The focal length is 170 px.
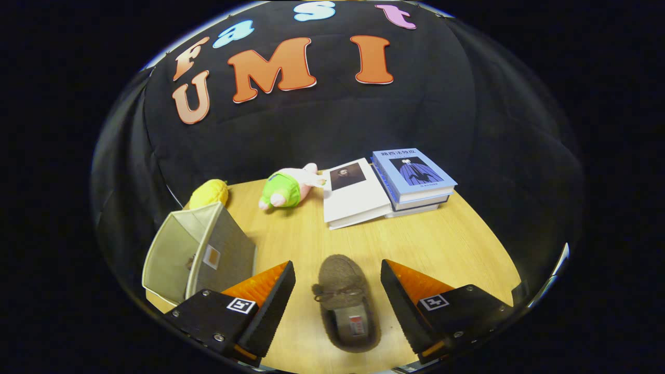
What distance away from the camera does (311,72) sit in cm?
48.9

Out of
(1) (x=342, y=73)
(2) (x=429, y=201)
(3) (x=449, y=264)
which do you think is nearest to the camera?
(3) (x=449, y=264)

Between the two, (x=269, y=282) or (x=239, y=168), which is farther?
(x=239, y=168)

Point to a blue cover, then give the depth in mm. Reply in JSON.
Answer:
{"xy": [415, 179], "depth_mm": 373}

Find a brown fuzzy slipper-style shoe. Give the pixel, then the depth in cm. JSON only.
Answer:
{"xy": [345, 301], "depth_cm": 19.7}

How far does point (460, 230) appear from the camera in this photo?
1.078 ft

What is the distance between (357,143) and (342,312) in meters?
0.678

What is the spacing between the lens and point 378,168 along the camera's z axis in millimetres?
496

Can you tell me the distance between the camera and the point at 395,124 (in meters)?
0.644

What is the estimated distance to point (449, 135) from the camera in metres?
0.665

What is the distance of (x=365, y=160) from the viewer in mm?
555

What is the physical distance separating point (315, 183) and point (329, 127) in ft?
1.180

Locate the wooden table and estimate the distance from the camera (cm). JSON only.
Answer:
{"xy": [441, 244], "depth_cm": 31.0}

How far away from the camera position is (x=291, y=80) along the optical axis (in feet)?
1.654

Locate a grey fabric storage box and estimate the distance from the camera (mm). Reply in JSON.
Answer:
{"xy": [200, 252], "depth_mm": 175}

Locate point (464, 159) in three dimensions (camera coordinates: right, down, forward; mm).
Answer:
(711, -222, 740)

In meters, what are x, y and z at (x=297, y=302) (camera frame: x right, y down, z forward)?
(-0.073, 0.228, 0.247)

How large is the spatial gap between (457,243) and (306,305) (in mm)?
347

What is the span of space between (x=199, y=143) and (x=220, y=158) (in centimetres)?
17.0

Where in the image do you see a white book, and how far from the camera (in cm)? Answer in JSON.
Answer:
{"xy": [354, 194], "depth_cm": 43.3}

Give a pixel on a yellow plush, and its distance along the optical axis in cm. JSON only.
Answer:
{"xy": [209, 194], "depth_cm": 47.1}

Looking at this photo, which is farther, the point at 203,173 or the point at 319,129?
the point at 203,173

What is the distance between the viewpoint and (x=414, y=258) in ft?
0.981
